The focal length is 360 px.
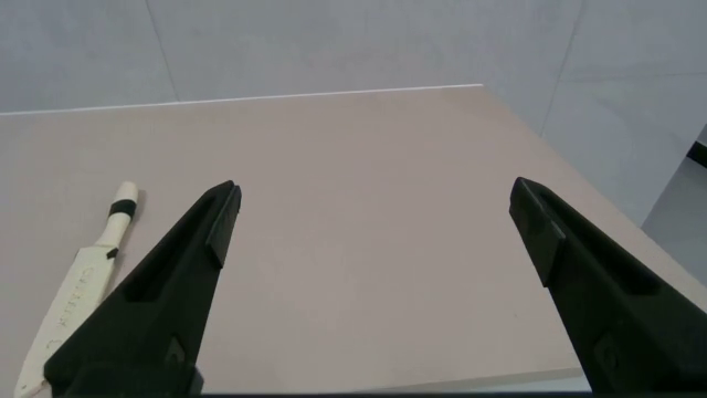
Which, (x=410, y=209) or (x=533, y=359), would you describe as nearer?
(x=533, y=359)

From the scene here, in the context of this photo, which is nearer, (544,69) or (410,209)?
(410,209)

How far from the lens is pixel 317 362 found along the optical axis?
281 millimetres

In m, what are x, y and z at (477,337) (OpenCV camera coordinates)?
(0.106, 0.117, 0.301)

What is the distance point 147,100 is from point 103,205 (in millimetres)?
362

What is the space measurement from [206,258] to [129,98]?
75.2cm

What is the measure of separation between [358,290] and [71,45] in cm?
68.6

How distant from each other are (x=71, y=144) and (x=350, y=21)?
0.504m

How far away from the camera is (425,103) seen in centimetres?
63.9

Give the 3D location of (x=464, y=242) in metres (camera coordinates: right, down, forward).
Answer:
(0.115, 0.045, 0.366)

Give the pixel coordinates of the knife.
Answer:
(86, 282)

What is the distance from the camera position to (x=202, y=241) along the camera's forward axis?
96 millimetres

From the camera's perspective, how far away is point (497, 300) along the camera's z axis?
0.324 m

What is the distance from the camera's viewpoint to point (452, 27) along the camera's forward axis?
2.277 ft

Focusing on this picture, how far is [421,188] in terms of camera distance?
0.431 m

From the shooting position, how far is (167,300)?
3.04 inches

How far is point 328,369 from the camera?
278 millimetres
